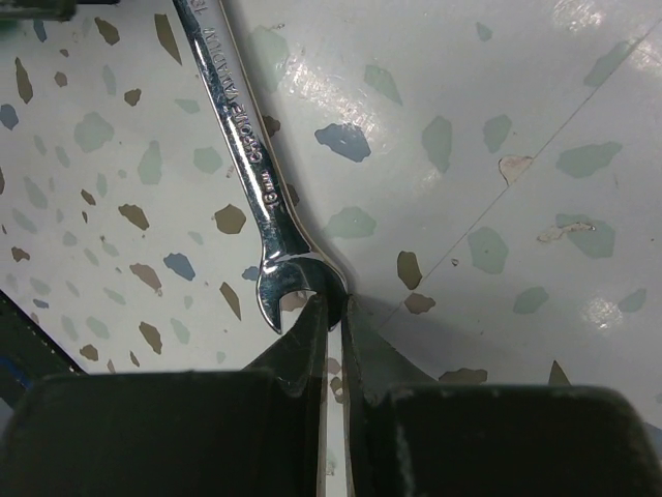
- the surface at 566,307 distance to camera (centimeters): 12.1
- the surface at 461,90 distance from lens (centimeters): 11.2
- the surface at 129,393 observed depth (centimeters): 3.3
